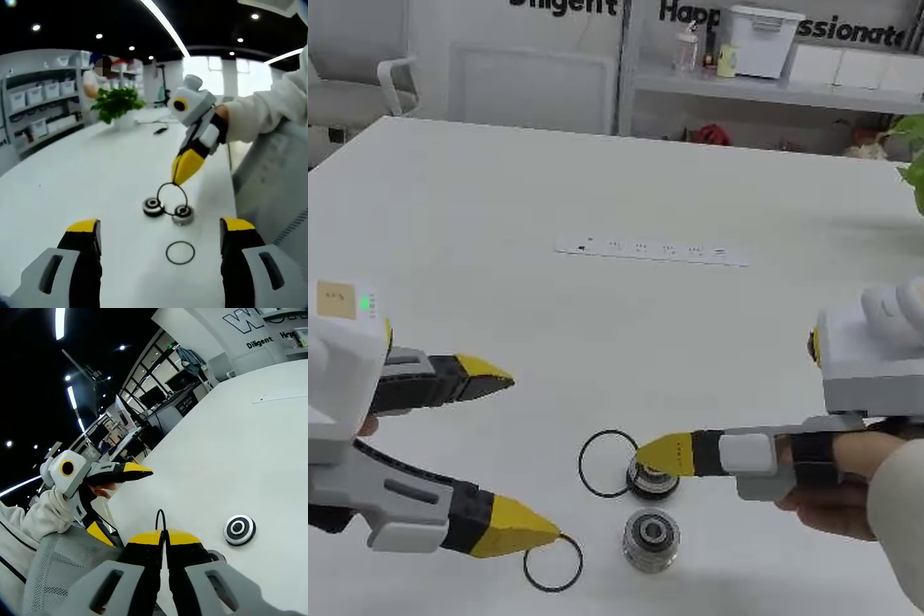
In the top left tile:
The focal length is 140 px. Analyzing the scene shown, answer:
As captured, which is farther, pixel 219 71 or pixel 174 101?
pixel 219 71

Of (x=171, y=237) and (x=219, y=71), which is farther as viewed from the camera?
(x=219, y=71)

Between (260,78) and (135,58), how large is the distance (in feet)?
15.69

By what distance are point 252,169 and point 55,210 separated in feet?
1.66

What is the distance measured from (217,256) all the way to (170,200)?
15.6 cm

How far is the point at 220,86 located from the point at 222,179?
527.3 cm

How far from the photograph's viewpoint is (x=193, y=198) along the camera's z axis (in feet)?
0.90

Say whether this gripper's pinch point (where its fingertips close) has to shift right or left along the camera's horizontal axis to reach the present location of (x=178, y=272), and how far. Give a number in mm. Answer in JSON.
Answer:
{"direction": "right", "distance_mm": 26}

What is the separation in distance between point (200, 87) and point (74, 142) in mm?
874

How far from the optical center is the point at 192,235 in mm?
193

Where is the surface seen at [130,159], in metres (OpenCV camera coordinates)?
(-0.082, 0.021, 0.476)

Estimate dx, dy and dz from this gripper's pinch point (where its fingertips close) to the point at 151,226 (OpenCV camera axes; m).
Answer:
(-0.013, 0.070, 0.108)

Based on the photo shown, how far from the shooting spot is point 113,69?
312.1 cm

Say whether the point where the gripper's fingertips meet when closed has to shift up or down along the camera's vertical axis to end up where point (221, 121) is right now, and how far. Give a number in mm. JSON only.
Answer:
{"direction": "up", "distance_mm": 118}

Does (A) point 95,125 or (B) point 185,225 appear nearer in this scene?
(B) point 185,225

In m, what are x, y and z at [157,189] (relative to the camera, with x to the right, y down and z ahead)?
(0.008, 0.085, 0.318)

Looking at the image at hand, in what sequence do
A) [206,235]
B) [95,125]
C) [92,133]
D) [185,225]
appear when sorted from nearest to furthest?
[206,235], [185,225], [92,133], [95,125]

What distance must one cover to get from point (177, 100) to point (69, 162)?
0.52 meters

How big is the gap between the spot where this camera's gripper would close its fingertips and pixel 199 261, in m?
0.12

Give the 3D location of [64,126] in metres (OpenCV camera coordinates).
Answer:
(-1.713, -0.539, 2.147)

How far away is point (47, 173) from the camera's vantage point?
1.476 ft

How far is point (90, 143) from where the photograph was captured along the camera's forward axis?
0.73 meters

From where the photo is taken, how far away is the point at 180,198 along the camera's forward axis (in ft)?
0.92

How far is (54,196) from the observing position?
310 mm

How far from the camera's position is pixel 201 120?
22.6 cm

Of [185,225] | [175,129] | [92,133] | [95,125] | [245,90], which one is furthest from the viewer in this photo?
[245,90]

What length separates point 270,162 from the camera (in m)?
0.22
